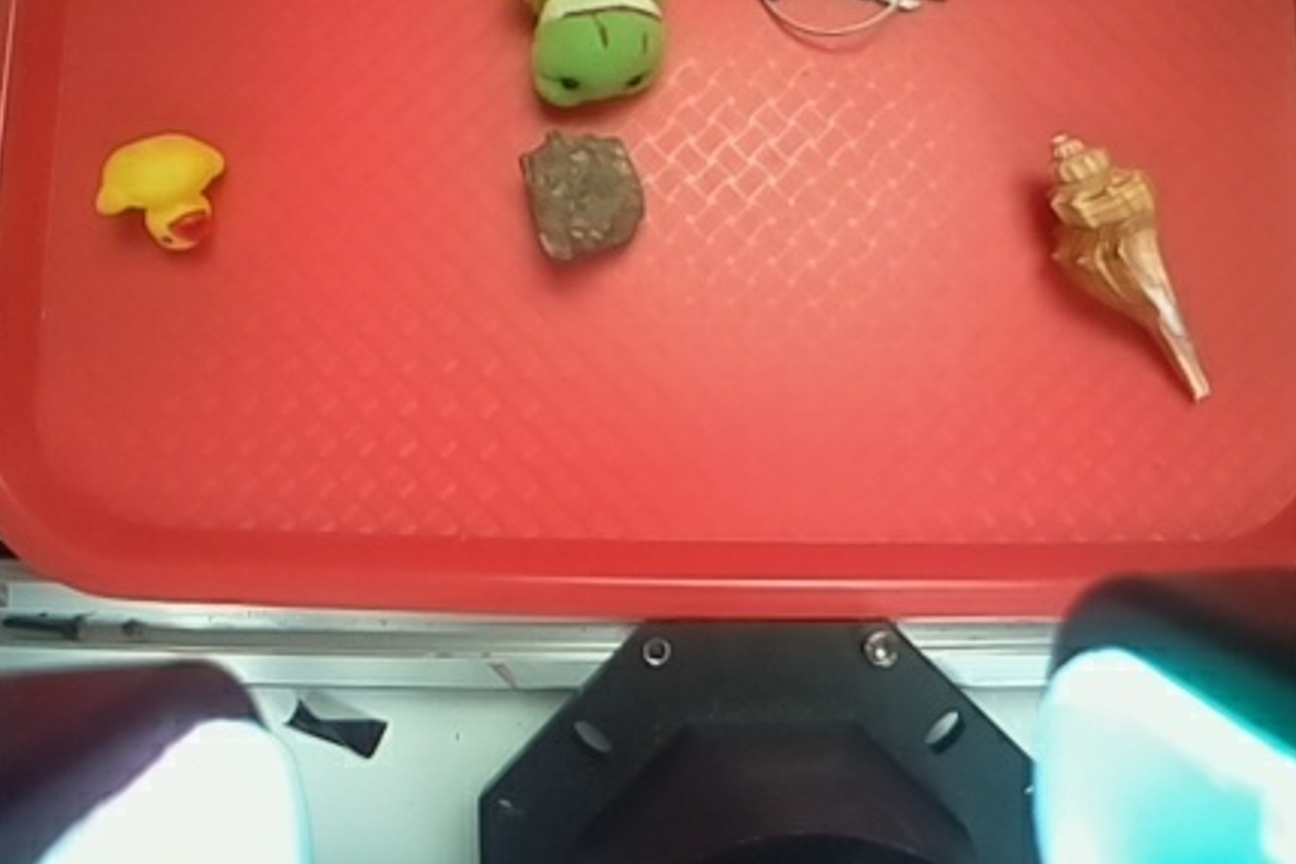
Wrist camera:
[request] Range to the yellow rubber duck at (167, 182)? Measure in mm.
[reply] About 269 mm from the camera.
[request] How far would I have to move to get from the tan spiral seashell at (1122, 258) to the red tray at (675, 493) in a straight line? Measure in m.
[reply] Close to 0.139 m.
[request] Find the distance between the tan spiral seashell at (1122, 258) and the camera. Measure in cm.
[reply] It's 26.9 cm away.
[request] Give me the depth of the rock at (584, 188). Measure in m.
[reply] Roughly 0.261 m from the viewpoint.
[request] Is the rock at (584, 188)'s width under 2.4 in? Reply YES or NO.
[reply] YES
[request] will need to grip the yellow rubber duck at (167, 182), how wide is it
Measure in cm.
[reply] Approximately 3.0 cm.
